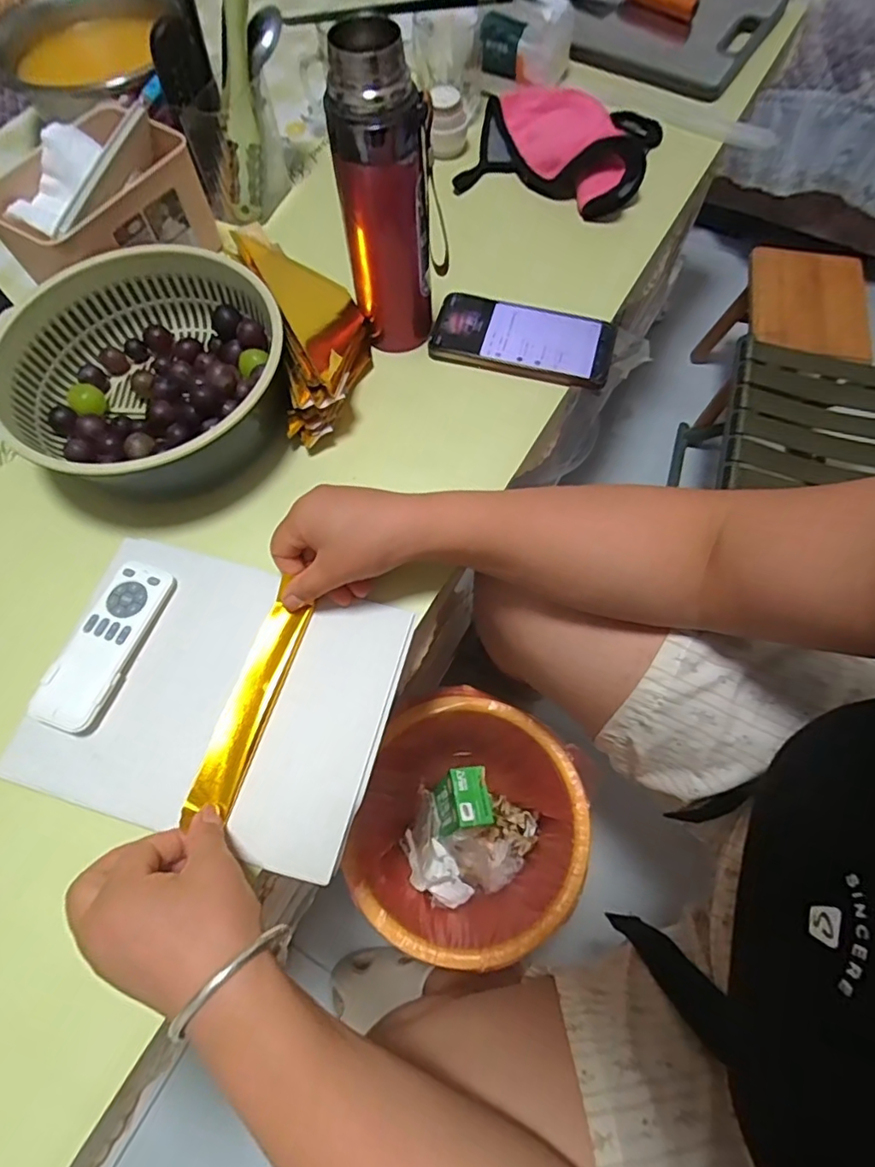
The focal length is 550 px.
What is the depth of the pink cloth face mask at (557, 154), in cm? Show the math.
Opposite edges: (480, 135), (645, 168)
Real size across the line of sight ≈ 18.1 cm
Size in pixels = √((645 − 480)² + (168 − 135)²) = 168 px
Distance from the camera = focal length × real size / size in pixels = 550 × 18.1 / 168 = 59.3 cm
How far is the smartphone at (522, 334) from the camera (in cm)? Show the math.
Opposite edges: (433, 323), (611, 358)
Real size across the line of sight ≈ 16.6 cm
Size in pixels = √((611 − 433)² + (358 − 323)²) = 181 px
Distance from the camera = focal length × real size / size in pixels = 550 × 16.6 / 181 = 50.4 cm
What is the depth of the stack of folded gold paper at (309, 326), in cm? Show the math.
Opposite edges: (247, 229), (311, 451)
Real size across the line of sight ≈ 19.9 cm
Size in pixels = √((311 − 247)² + (451 − 229)²) = 231 px
Distance from the camera = focal length × real size / size in pixels = 550 × 19.9 / 231 = 47.4 cm
